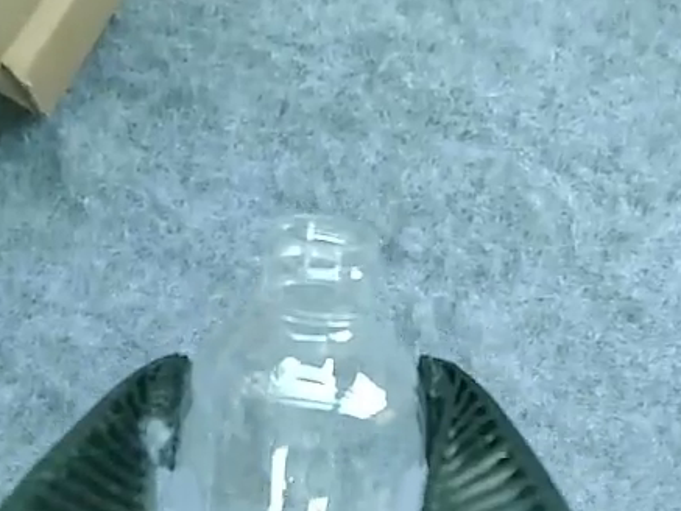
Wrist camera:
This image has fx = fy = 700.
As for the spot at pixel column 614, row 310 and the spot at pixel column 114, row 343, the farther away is the spot at pixel column 614, row 310.
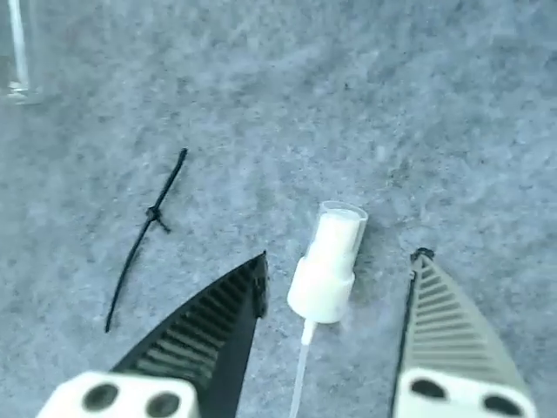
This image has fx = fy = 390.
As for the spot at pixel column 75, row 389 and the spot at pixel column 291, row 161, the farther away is the spot at pixel column 291, row 161.
